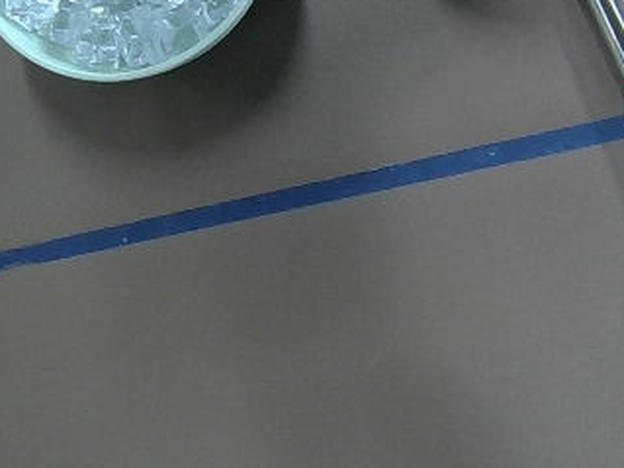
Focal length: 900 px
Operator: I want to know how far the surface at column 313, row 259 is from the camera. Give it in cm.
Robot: Roughly 40.3cm.
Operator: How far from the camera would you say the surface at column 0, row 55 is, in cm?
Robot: 42.1cm, roughly.
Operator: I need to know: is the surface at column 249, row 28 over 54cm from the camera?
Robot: nope
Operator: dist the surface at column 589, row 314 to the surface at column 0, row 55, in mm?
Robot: Roughly 292mm.
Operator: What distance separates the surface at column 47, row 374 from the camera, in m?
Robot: Around 0.422m.
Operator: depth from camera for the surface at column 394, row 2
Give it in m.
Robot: 0.395m, roughly.
